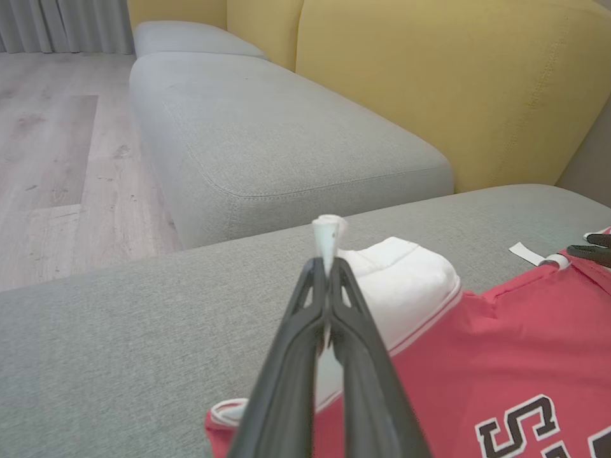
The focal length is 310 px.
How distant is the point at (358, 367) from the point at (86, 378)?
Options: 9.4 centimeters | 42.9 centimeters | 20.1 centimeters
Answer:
20.1 centimeters
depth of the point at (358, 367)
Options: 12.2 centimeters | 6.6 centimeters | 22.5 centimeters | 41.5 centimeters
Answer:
6.6 centimeters
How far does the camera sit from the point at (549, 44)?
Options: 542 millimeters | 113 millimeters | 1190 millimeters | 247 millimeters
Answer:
542 millimeters
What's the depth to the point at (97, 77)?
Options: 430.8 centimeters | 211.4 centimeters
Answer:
211.4 centimeters
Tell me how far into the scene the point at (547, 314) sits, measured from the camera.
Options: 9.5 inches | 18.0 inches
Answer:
9.5 inches
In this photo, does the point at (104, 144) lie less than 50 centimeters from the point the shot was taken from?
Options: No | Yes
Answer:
No
